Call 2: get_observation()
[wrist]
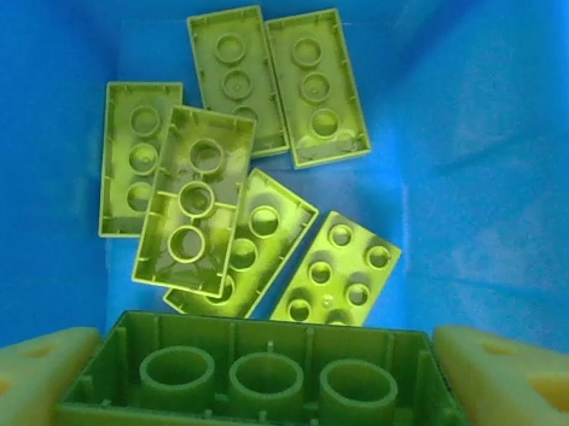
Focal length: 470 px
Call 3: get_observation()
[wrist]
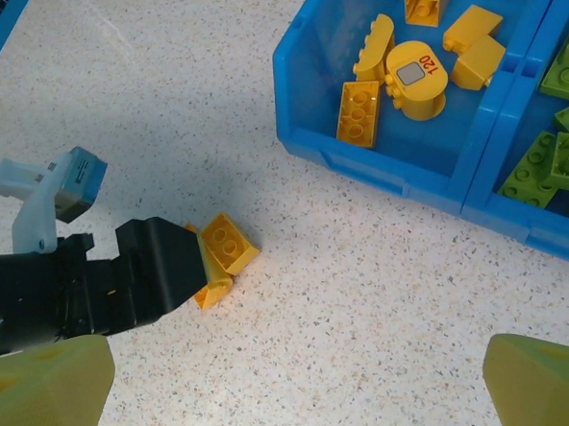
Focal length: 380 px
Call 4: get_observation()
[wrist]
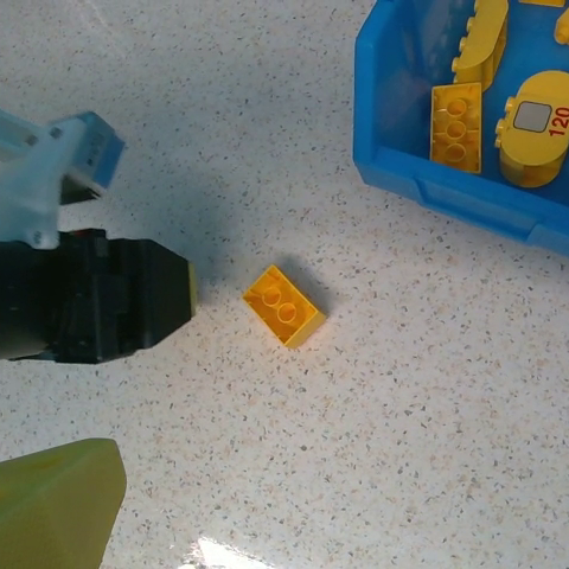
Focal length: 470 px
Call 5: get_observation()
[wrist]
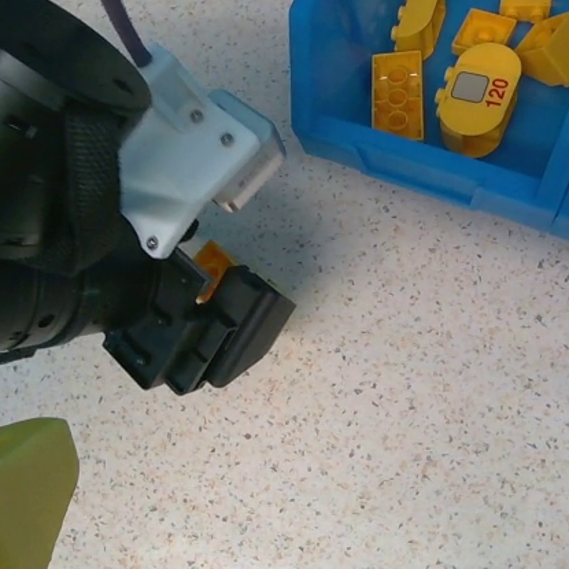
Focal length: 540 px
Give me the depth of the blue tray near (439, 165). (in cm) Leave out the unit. 28.4
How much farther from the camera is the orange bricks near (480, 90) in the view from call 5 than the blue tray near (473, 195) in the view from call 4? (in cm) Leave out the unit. 6.1
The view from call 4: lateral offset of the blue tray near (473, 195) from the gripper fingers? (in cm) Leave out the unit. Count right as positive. 6.8
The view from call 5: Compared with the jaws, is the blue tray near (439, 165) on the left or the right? right
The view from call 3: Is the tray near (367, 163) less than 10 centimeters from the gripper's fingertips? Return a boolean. False
